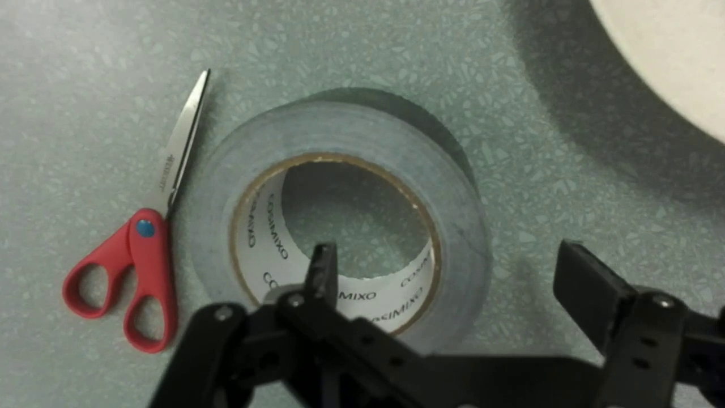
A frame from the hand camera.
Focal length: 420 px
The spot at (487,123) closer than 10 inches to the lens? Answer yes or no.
Yes
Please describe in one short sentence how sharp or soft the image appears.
The image is slightly soft and grainy, although the main objects remain recognisable.
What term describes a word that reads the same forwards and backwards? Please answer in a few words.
A palindrome
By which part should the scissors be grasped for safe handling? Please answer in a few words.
By the handles, avoiding the blades
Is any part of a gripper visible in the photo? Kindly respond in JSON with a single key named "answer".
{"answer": "yes"}
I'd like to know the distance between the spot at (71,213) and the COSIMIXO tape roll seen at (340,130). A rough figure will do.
Approx. 7 inches
